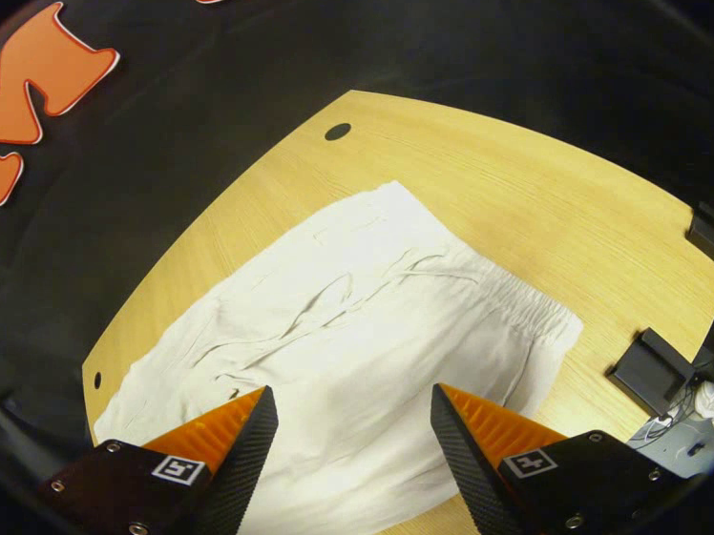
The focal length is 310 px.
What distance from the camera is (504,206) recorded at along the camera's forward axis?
29.5cm

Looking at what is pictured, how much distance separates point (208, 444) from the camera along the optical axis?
0.272 feet

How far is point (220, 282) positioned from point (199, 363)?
141 mm

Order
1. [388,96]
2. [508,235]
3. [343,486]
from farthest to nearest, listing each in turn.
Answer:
[388,96]
[508,235]
[343,486]

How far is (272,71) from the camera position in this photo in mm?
459

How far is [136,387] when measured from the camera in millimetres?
407

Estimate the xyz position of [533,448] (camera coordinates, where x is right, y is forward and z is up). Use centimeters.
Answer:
(6.1, 7.3, -7.0)

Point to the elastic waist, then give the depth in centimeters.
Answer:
(543, 312), 22.2 centimeters

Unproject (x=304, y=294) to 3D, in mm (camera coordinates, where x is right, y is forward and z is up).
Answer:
(-60, 340, -34)

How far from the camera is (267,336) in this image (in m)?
0.323

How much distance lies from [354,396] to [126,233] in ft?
1.783

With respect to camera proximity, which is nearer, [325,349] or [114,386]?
[325,349]

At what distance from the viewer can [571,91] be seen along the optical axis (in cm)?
46.5

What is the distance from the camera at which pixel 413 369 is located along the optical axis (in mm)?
246

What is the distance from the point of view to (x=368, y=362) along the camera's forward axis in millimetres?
267

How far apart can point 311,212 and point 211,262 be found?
200mm

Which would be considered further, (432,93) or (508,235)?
(432,93)

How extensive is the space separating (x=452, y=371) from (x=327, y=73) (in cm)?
66.4
